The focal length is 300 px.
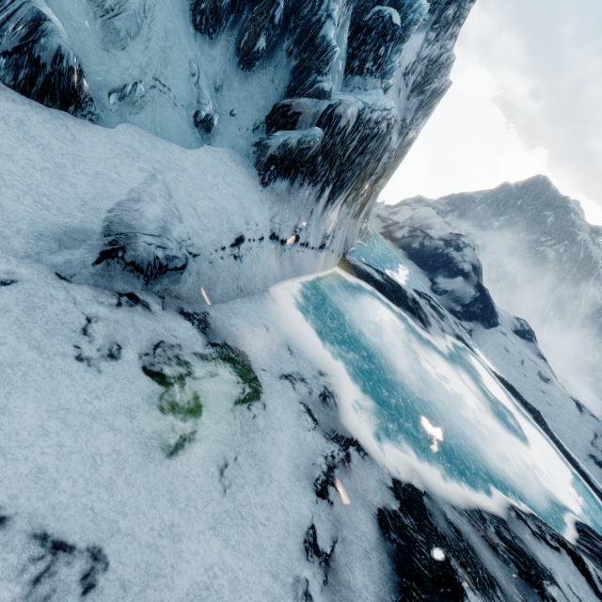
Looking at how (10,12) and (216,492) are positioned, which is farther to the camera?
(10,12)

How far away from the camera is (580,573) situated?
8320mm

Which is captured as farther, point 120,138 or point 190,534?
point 120,138

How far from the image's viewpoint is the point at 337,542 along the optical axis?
414 centimetres

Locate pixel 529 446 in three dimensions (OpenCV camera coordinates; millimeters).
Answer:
(12267, 7816, 16188)

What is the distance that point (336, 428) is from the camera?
19.8 ft

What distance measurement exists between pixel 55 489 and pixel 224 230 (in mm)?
5330

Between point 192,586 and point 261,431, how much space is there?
75.0 inches

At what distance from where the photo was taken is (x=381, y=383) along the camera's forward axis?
9742mm

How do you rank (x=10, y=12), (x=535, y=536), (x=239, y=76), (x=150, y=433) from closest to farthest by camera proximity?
(x=150, y=433)
(x=10, y=12)
(x=239, y=76)
(x=535, y=536)

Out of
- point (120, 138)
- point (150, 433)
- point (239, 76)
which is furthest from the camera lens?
point (239, 76)

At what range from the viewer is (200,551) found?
2973 millimetres

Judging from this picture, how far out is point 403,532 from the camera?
197 inches

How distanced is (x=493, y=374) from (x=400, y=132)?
62.0ft

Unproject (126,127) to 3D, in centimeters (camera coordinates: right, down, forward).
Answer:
(-333, -331, 575)

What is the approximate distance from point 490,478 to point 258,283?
1028cm

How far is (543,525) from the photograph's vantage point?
9250 millimetres

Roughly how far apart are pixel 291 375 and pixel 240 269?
109 inches

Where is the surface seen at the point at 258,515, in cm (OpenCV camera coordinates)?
(-51, 257, 360)

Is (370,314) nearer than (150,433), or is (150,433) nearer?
(150,433)

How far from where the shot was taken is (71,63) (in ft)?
14.8

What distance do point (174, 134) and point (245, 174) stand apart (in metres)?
2.01

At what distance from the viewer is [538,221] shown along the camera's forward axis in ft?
236
